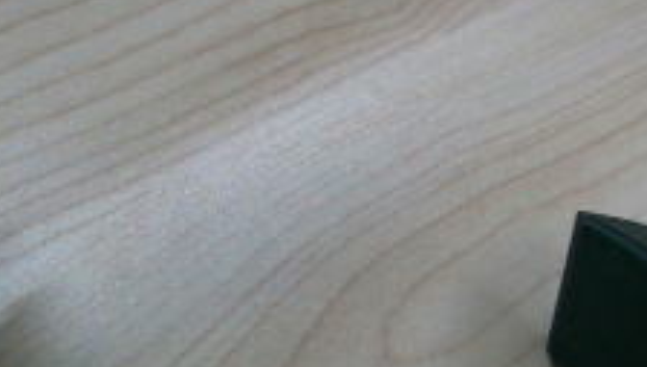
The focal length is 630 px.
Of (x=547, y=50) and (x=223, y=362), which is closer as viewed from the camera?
(x=223, y=362)

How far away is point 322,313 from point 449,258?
0.086 feet

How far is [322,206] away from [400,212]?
0.015m

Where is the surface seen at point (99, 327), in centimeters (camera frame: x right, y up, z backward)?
(-3.8, -2.5, -10.1)

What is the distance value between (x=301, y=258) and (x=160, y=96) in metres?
0.044

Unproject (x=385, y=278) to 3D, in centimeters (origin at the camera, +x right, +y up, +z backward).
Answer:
(1.1, -1.7, -11.5)

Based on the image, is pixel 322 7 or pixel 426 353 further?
pixel 322 7

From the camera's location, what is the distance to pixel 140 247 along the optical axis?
0.109 m

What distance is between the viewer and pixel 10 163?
0.370 ft

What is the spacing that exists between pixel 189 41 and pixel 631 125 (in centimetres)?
9.3

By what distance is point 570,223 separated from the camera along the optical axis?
0.416 feet

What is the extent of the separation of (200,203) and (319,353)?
3.5 centimetres

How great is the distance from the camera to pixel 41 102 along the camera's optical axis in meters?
0.120

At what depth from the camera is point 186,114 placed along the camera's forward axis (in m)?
0.125

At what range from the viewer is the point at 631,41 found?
152 mm

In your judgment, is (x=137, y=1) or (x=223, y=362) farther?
(x=137, y=1)

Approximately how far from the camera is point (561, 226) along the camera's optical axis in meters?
0.126

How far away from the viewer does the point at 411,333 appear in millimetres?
111

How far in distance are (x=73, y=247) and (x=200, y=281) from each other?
24 millimetres

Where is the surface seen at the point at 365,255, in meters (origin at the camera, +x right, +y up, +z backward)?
(0.007, -0.013, -0.116)

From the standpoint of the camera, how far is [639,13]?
0.516 ft
